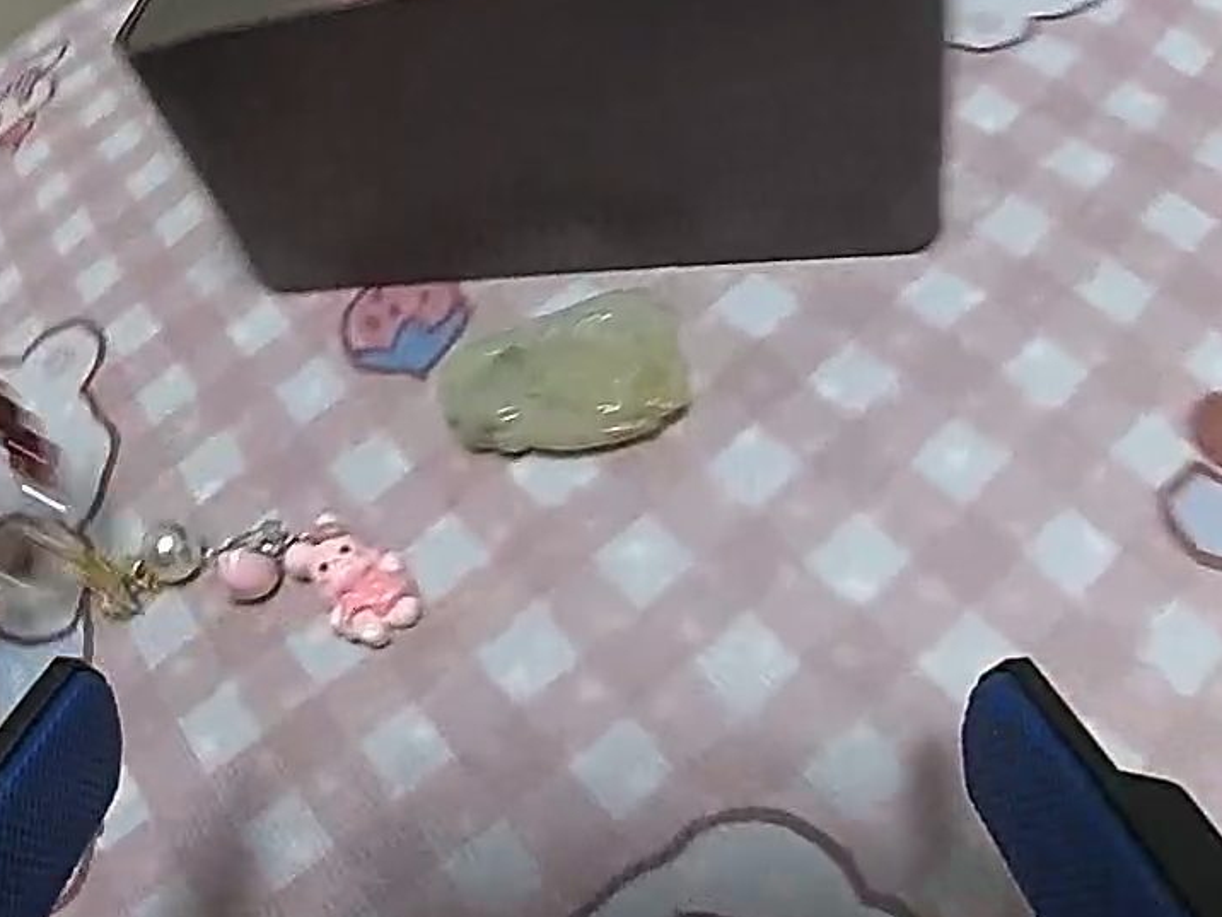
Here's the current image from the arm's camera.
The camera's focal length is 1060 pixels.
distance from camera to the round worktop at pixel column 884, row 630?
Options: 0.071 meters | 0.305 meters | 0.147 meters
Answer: 0.147 meters
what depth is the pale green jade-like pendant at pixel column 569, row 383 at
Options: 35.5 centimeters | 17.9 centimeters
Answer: 17.9 centimeters
